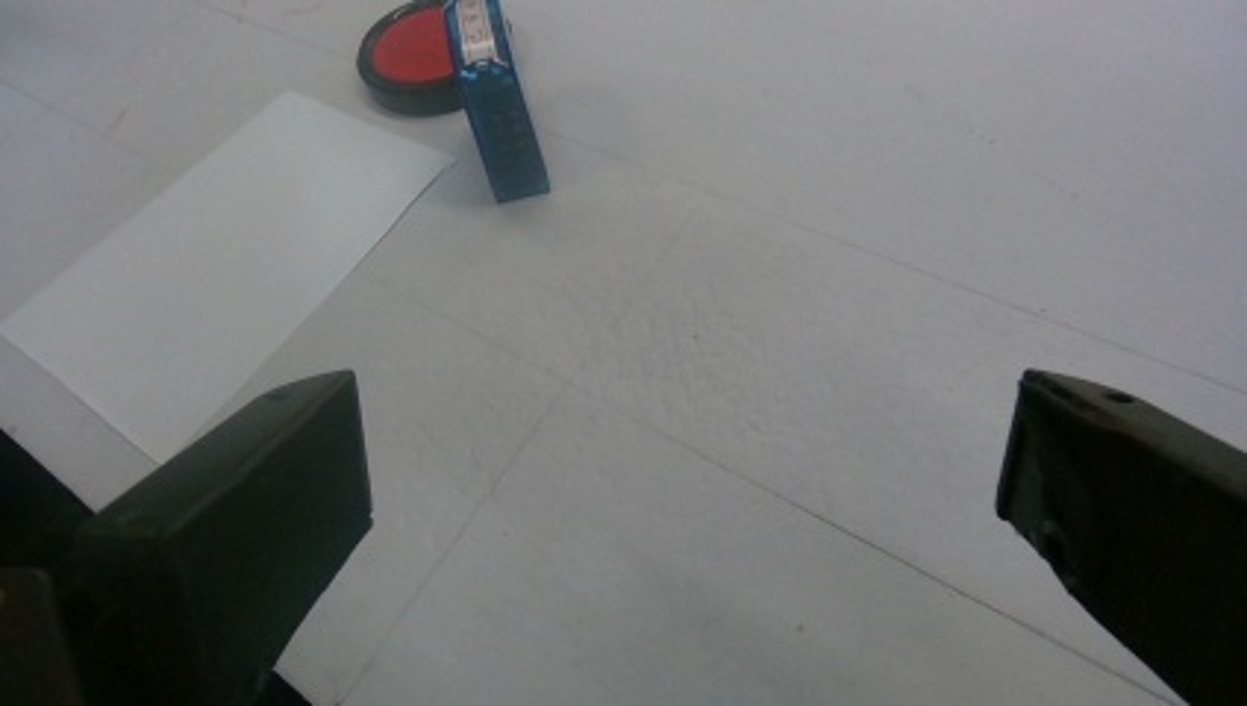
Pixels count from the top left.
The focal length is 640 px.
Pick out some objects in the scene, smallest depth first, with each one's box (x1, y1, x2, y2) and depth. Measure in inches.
1. white paper sheet: [0, 94, 453, 462]; 9.0 in
2. red round ink pad: [356, 0, 462, 115]; 10.9 in

